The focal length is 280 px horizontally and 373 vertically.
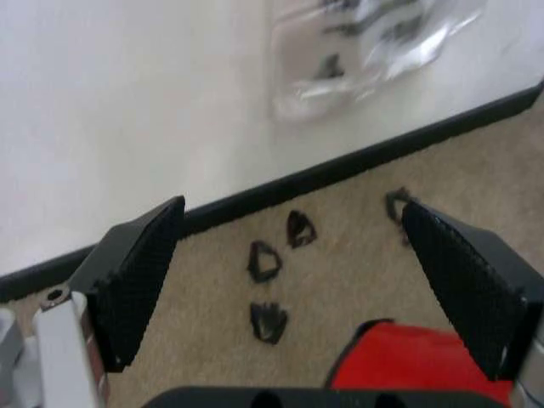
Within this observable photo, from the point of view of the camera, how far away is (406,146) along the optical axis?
608 millimetres

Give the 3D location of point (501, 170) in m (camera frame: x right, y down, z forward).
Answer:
(0.503, -0.057, 0.606)

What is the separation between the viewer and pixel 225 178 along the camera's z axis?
49.2 cm

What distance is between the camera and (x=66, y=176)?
1.281ft

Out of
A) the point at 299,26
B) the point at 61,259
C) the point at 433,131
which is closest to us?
the point at 299,26

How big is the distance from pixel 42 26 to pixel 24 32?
0.70 inches

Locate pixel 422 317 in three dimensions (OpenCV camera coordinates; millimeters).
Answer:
(251, 141, 460)

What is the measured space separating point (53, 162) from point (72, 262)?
17.2 cm

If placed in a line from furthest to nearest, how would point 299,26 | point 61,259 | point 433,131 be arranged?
point 433,131, point 61,259, point 299,26

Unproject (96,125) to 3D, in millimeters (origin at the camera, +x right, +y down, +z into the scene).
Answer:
(-233, -79, 362)

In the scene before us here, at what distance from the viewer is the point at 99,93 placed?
340 mm

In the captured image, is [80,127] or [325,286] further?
[325,286]

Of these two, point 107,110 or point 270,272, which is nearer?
point 107,110

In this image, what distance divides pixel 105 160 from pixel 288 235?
0.322 meters

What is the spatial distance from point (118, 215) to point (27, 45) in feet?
0.728

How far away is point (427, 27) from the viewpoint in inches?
16.95

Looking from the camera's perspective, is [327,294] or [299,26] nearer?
[299,26]

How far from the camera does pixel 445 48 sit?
48.5 cm

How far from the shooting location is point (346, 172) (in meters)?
0.588

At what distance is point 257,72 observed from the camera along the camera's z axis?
393 mm

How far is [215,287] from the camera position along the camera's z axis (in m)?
0.493

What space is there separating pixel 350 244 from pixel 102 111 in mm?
435

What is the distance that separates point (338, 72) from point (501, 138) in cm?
53.2
